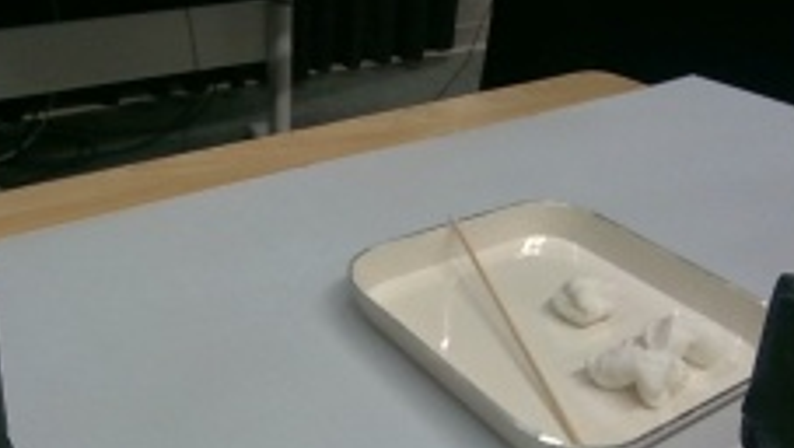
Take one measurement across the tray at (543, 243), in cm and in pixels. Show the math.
Physical span ~ 15.5 cm
Opposite edges: (387, 243), (709, 412)
Span in pixels = sqrt((709 - 387)**2 + (412 - 243)**2) = 364 px
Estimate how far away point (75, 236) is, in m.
0.405
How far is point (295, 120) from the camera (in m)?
2.142
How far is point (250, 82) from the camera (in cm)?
233.9
